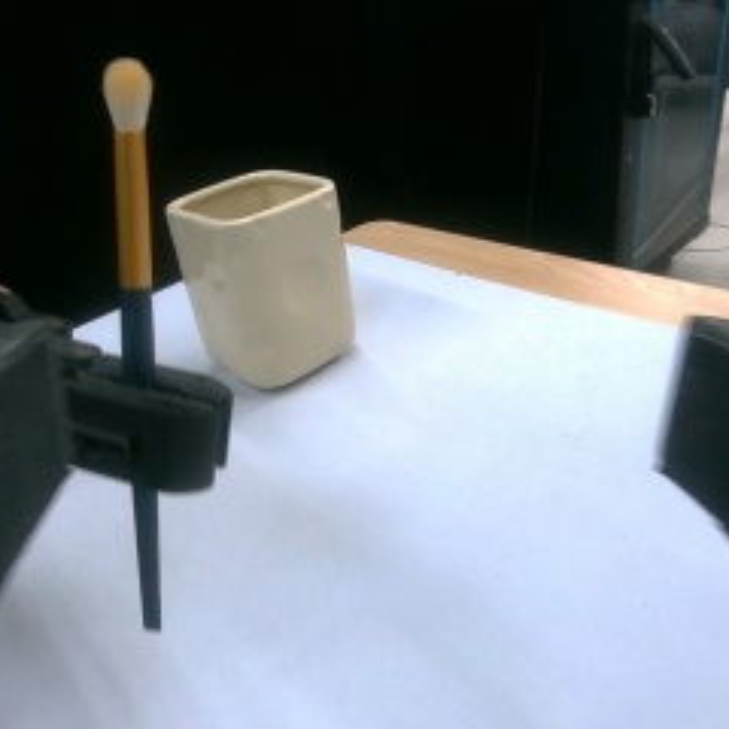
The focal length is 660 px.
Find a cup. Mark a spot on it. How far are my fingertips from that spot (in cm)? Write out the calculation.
Where the fingertips would meet: pixel (370, 402), depth ≈ 11.2 cm
Cup: pixel (253, 226), depth ≈ 33.7 cm
Ahead = object depth - fingertip depth = 33.7 - 11.2 = 22.5 cm
Right of the fingertips ≈ -4.2 cm
Down from the fingertips ≈ -7.7 cm
Straight-line distance = √(ahead² + right² + down²) = √(22.5² + (-4.2)² + (-7.7)²) = 24.1 cm
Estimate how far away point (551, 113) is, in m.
1.389
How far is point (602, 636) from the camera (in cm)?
22.7
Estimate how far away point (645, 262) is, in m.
1.786
